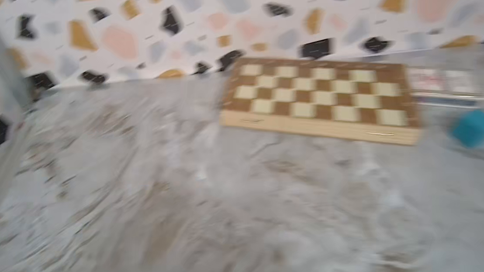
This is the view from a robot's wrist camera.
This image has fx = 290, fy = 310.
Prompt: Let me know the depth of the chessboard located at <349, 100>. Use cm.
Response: I'd say 37.8cm.

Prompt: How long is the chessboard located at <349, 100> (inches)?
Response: 9.4in, roughly.

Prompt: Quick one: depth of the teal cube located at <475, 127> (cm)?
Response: Roughly 33.3cm.

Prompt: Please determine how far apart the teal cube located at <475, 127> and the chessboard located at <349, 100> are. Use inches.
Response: Looks like 5.2in.

